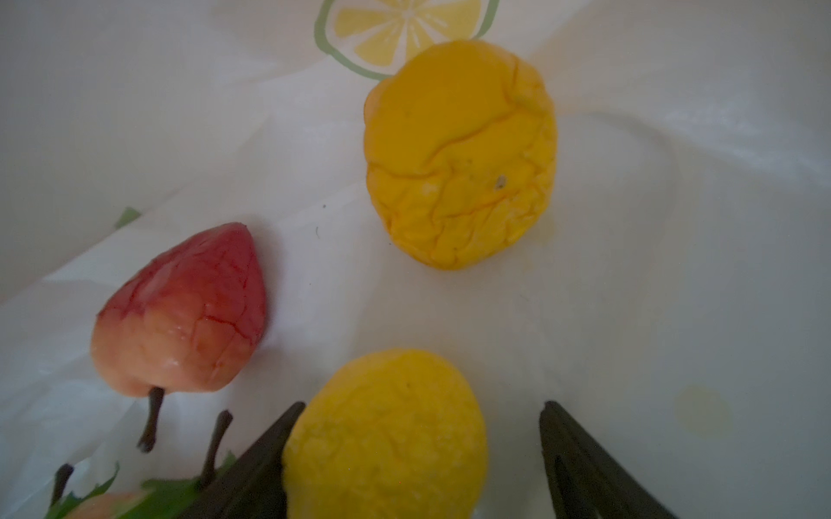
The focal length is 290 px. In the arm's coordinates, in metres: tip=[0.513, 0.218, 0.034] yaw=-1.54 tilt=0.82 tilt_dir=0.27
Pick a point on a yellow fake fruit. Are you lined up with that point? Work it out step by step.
Yellow fake fruit: at (356, 449)
Where the gripper would land if lowered vertically: (421, 418)
Error right in the picture: about -0.008 m
Error up in the picture: about -0.001 m
Picture right, in the arm's axes = (cos(yaw), sin(yaw)) = (cos(-1.54), sin(-1.54)) = (0.031, -1.000)
Picture up, in the arm's axes = (-sin(yaw), cos(yaw)) = (1.000, 0.031)
Move = error right * picture right + error up * picture up = -0.008 * (0.031, -1.000) + (-0.001) * (1.000, 0.031) = (-0.001, 0.008) m
Goal = tip + move = (0.513, 0.218) + (-0.001, 0.008) = (0.512, 0.226) m
Length of the move = sqrt((-0.001)^2 + 0.008^2) = 0.008 m
Lined up (within 0.02 m)? 0.008 < 0.02, so yes
